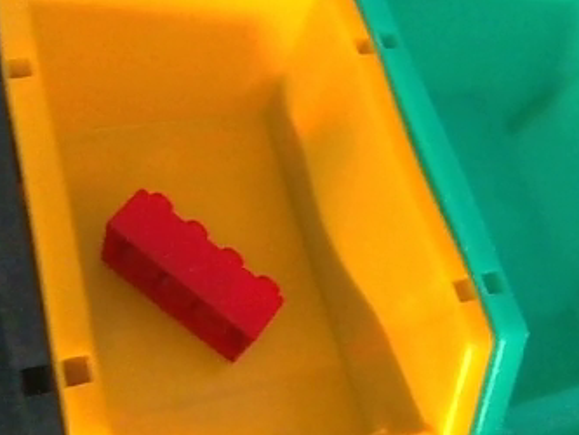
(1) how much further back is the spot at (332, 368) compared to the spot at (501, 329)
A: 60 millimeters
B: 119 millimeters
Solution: A
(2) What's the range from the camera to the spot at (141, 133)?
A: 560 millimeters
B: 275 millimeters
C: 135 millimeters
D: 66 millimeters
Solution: B
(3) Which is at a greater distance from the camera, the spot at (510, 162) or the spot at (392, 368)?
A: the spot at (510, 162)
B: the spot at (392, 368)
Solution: A
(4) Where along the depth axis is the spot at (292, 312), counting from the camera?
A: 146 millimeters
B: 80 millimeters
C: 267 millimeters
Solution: C
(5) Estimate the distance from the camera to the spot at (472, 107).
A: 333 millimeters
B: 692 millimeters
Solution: A
